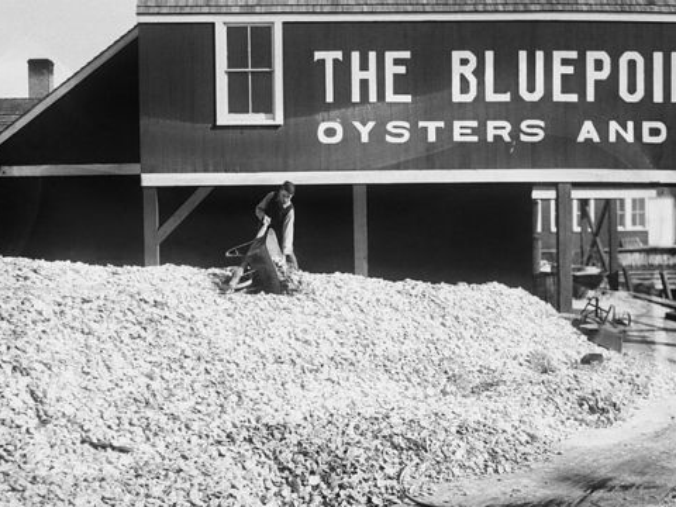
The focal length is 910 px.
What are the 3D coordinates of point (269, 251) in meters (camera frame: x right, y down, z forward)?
(-1.13, -0.03, 15.14)

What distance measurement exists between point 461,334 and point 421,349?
134 centimetres

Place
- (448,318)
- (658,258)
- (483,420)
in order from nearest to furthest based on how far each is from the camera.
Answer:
(483,420)
(448,318)
(658,258)

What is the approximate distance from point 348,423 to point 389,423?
19.8 inches

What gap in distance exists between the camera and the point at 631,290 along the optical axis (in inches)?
1134

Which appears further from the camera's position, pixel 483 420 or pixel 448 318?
pixel 448 318

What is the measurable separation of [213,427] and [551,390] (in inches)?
212

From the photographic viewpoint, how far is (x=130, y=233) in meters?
20.9

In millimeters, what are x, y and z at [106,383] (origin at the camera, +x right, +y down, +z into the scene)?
(-2685, 1511, 10649)

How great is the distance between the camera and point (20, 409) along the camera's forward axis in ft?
31.6

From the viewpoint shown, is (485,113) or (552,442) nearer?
(552,442)

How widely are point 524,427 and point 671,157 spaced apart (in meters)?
9.79

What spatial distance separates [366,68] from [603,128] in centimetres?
508

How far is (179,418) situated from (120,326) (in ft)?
8.05

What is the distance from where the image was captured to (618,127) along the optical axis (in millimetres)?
18860

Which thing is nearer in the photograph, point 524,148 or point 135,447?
point 135,447

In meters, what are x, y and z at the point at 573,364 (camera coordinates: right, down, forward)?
(3.93, 1.84, 15.08)

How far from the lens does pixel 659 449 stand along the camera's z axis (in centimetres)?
1105

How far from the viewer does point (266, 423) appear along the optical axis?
33.9 feet

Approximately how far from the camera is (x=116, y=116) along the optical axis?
811 inches

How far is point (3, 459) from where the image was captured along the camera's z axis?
29.1 feet

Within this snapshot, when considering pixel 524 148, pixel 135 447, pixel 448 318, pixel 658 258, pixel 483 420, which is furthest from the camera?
pixel 658 258

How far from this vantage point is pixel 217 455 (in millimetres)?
9554
